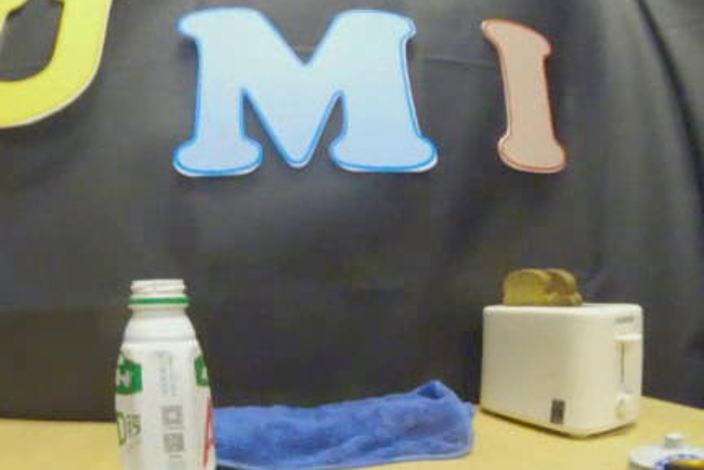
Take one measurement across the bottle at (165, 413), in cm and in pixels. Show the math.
True size ≈ 6.3 cm
Opposite edges: (116, 417), (210, 411)
Size in the image = √((210 − 116)² + (417 − 411)²) = 94 px
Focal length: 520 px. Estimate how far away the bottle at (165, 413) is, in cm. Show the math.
Depth = focal length × true size ÷ size in the image = 520 × 6.3 ÷ 94 = 34.9 cm
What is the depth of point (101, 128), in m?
0.669
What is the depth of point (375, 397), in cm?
71.0
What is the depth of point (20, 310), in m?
0.665
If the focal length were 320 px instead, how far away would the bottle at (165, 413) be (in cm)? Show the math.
Depth = focal length × true size ÷ size in the image = 320 × 6.3 ÷ 94 = 21.4 cm
